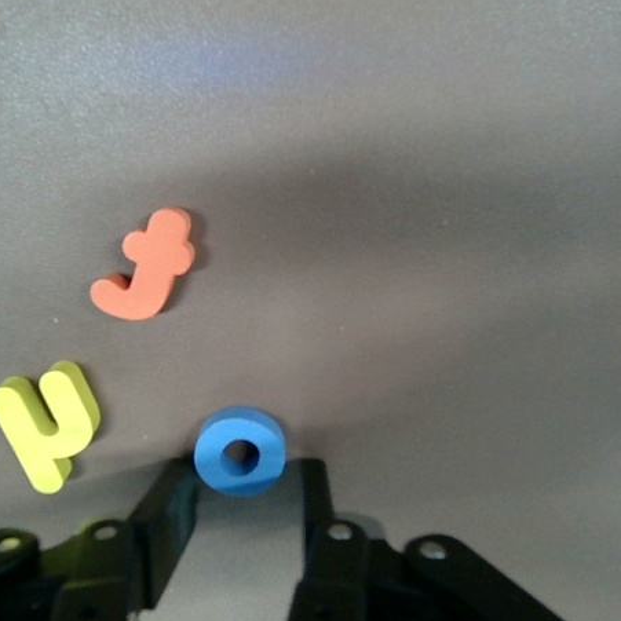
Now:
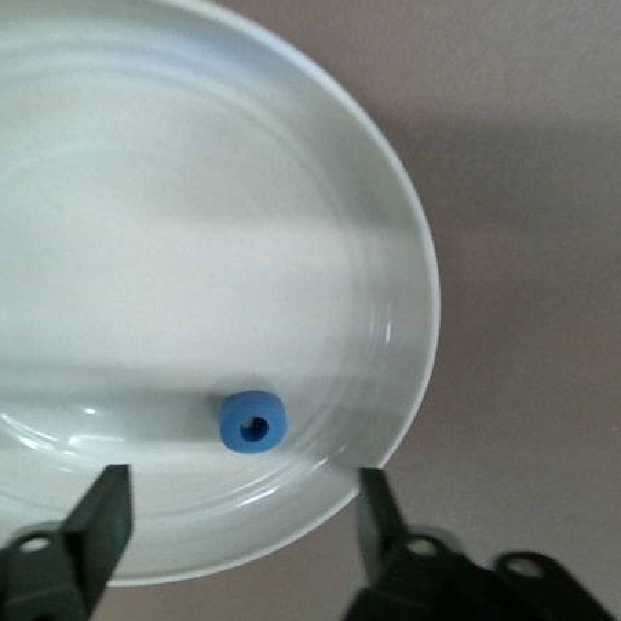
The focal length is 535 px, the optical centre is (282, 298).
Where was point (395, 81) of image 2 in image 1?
out of view
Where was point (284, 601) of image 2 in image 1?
out of view
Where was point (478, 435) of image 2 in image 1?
out of view
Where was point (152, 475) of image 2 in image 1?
out of view
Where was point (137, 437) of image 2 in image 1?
out of view
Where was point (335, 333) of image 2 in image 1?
out of view
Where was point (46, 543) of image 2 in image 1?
on the gripper
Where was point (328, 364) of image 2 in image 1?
out of view
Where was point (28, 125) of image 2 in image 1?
out of view
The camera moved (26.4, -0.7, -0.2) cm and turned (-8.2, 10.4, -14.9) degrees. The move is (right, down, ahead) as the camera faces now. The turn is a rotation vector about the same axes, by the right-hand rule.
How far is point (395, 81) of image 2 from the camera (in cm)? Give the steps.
In image 1: out of view, so can't triangulate
Depth ~ 15.6 cm
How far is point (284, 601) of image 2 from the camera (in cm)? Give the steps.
In image 1: out of view, so can't triangulate
Depth ~ 24.7 cm
